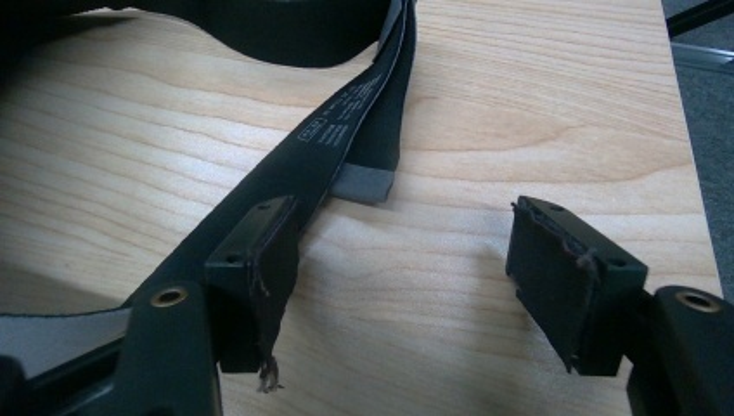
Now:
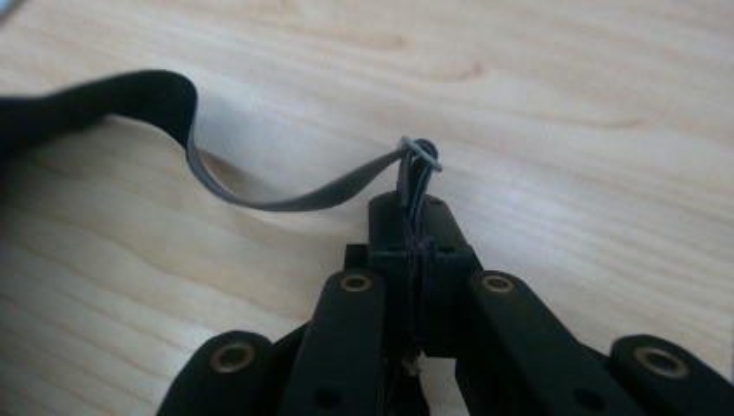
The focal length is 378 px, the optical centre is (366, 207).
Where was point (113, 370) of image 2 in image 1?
[135, 152]
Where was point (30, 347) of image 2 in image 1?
[65, 143]
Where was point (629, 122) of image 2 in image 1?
out of view
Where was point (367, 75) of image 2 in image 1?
out of view
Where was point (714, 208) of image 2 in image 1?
[638, 20]
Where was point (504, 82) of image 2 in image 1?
out of view
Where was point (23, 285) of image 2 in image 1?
[62, 105]
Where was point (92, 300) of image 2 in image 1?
[119, 111]
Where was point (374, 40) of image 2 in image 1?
out of view
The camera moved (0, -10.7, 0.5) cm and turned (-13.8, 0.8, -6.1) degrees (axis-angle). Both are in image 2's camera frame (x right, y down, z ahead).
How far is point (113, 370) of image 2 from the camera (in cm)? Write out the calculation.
Same point in image 1: (135, 152)
Lens distortion: small
With the camera's turn undone = (135, 152) rotated by (13.8, -0.8, 6.1) degrees = (122, 25)
Shift in y = 25 − 370 = -345 px
Pixels from centre = 25 − 207 = -182 px
Depth = (focal length × move down − pixels from centre × move ahead) ÷ shift = (378 × (-10.7) − (-182) × 0.5) ÷ (-345) = (-4044.6 − (-91)) ÷ (-345) = -3953.6 ÷ (-345) = 11.5 cm
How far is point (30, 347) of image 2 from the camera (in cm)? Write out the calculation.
Same point in image 1: (65, 143)
Lens distortion: small
With the camera's turn undone = (65, 143) rotated by (13.8, -0.8, 6.1) degrees = (44, 6)
Shift in y = 6 − 347 = -341 px
Pixels from centre = 6 − 207 = -201 px
Depth = (focal length × move down − pixels from centre × move ahead) ÷ shift = (378 × (-10.7) − (-201) × 0.5) ÷ (-341) = (-4044.6 − (-100.5)) ÷ (-341) = -3944.1 ÷ (-341) = 11.6 cm
